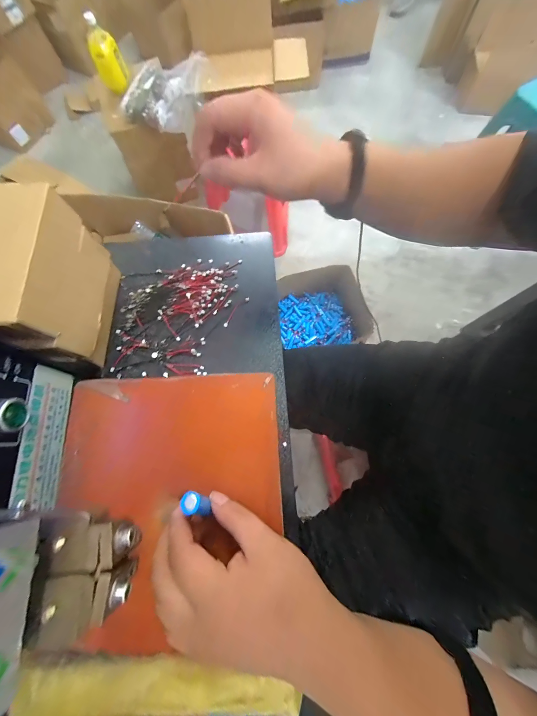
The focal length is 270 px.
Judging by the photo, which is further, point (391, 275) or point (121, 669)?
point (391, 275)

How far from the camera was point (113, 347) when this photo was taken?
0.397 m

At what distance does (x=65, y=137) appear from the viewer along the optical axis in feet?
4.876

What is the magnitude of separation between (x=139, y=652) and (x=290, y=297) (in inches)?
38.66

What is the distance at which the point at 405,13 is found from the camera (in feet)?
5.349

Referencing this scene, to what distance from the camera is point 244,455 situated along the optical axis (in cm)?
24.7

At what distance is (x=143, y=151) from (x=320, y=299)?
3.015 feet

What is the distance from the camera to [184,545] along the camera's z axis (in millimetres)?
185

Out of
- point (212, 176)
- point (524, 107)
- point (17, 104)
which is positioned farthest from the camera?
point (17, 104)

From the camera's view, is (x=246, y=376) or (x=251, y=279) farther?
(x=251, y=279)

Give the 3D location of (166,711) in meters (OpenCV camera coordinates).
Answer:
(-0.073, 0.253, 0.191)

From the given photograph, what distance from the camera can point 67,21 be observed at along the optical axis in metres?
1.328

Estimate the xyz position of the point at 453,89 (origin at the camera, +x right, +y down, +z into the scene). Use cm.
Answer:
(97.6, -141.6, 140.4)

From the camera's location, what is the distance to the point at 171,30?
1.458 meters

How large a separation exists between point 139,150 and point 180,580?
1.379m

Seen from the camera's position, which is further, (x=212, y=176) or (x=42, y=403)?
(x=42, y=403)

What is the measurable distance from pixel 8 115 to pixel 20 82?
169mm

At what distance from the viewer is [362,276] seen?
1.159 meters

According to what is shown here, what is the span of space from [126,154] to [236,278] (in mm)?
1066

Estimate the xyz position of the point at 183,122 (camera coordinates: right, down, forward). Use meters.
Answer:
(-0.322, -0.895, 1.013)

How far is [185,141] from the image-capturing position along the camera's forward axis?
41.89 inches

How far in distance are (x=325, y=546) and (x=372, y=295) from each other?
3.316 ft

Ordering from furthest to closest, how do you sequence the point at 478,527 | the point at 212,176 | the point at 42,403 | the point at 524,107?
the point at 524,107, the point at 478,527, the point at 42,403, the point at 212,176
